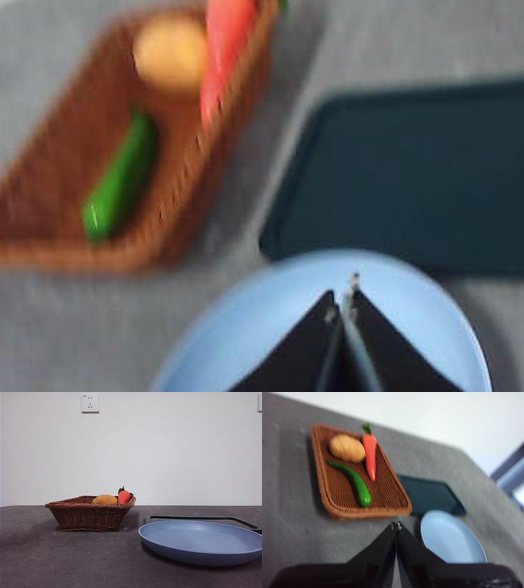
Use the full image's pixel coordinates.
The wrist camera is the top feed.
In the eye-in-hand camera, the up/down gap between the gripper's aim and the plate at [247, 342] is 173 millimetres down.
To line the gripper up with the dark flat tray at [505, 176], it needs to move 104 millimetres to the right.
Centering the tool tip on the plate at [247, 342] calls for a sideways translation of 61 millimetres to the left.
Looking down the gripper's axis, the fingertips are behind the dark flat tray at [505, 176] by 287 millimetres.
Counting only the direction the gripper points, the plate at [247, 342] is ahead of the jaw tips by 246 millimetres.
